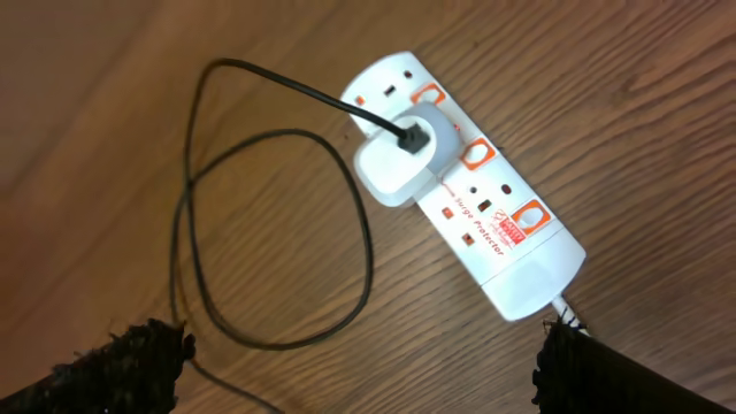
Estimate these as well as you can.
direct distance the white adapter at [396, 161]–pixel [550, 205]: 11.3 centimetres
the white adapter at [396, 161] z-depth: 23.7 centimetres
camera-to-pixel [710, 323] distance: 22.0 centimetres
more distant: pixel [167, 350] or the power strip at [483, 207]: The power strip at [483, 207]
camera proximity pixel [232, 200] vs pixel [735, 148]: Pixel [735, 148]
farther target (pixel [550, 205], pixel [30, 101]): Pixel [30, 101]
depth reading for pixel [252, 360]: 34.1 centimetres
